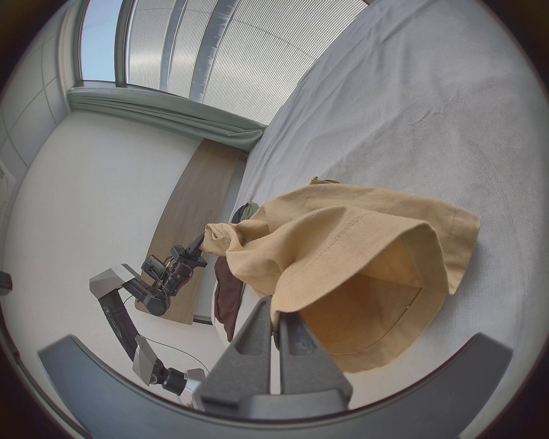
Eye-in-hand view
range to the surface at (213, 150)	123.6 centimeters
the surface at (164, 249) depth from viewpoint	82.3 centimeters
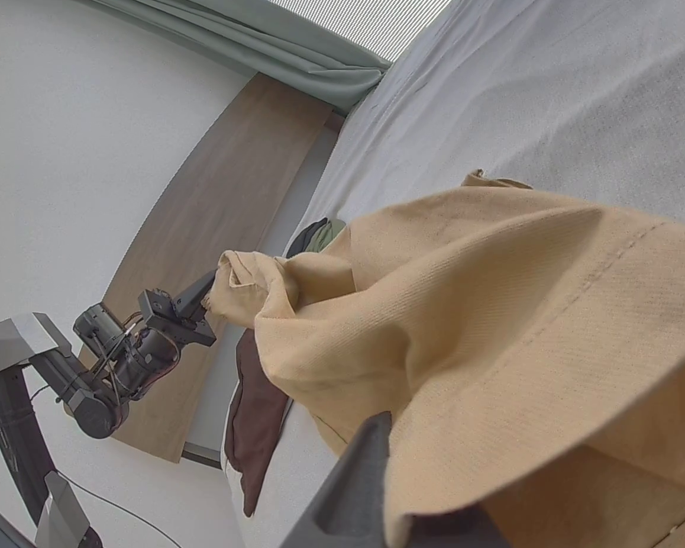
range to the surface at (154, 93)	107.1 centimeters
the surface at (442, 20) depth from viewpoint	66.4 centimeters
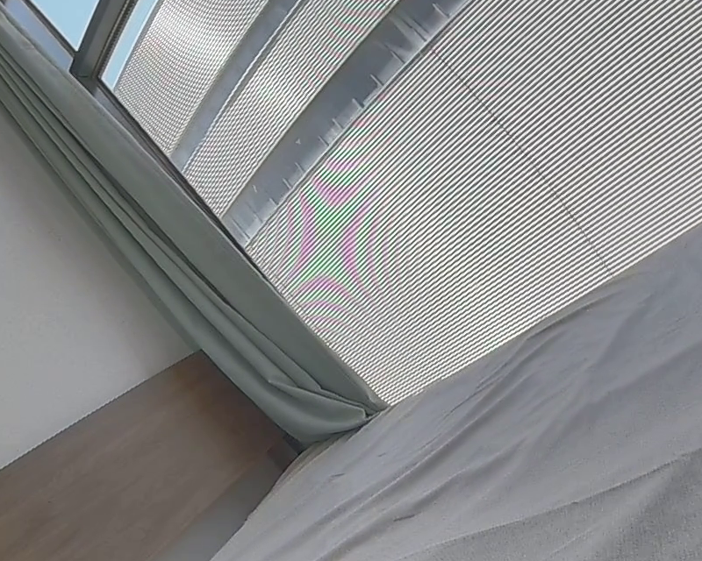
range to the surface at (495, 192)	109.2 centimeters
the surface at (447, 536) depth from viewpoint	41.7 centimeters
